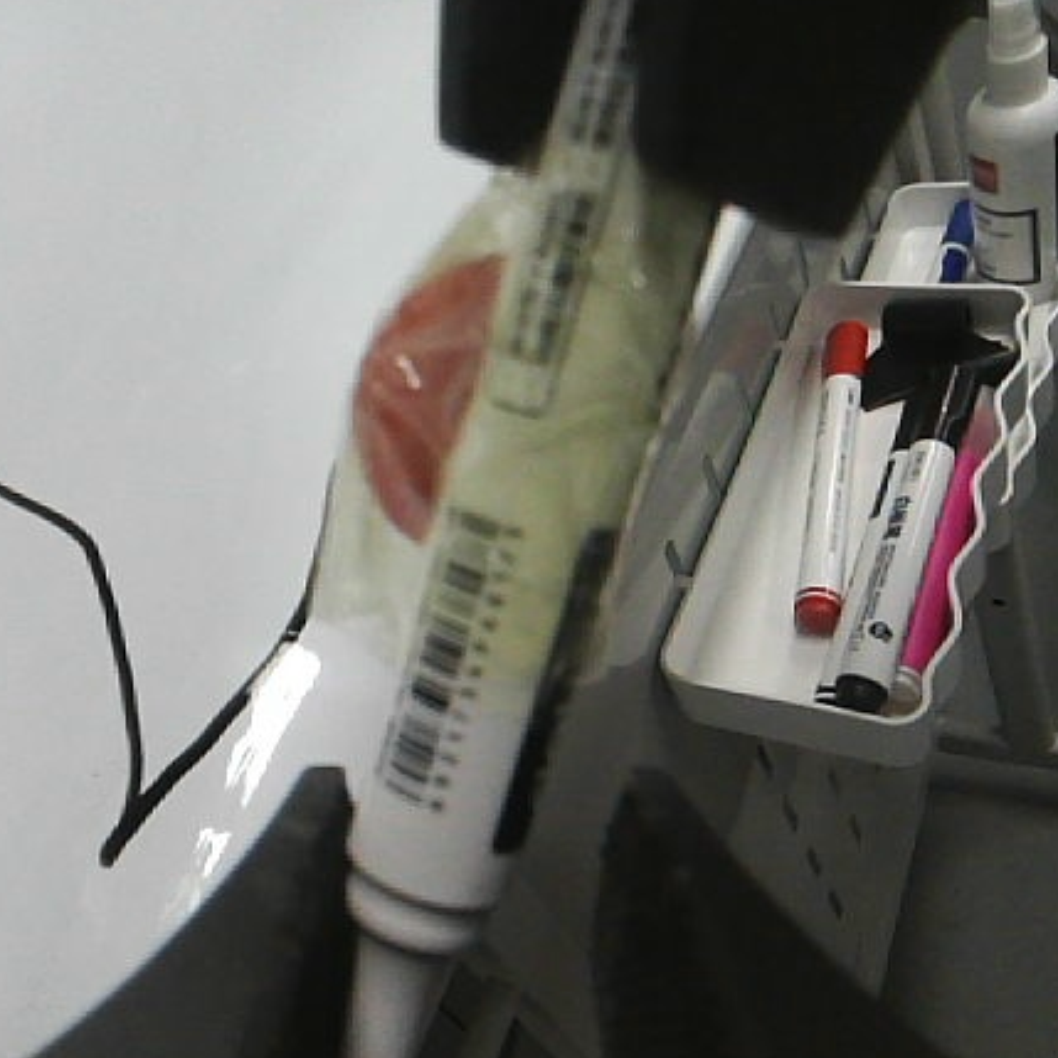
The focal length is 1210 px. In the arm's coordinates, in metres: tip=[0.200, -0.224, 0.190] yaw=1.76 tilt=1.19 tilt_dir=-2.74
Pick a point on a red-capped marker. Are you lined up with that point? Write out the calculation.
Red-capped marker: at (817, 600)
Spot straight below the gripper: (478, 853)
Error right in the image ≈ 0.011 m
Error up in the image ≈ 0.209 m
Image right, in the arm's axes = (cos(yaw), sin(yaw)) = (cos(1.76), sin(1.76)) = (-0.188, 0.982)
Image up, in the arm's axes = (-sin(yaw), cos(yaw)) = (-0.982, -0.188)
Move = error right × image right + error up × image up = 0.011 × (-0.188, 0.982) + 0.209 × (-0.982, -0.188) = (-0.207, -0.028) m
Target = tip + move = (0.200, -0.224) + (-0.207, -0.028) = (-0.007, -0.252) m
Distance to move = √((-0.207)² + (-0.028)²) = 0.209 m
Lined up (within 0.02 m)? 0.209 ≥ 0.02, so no
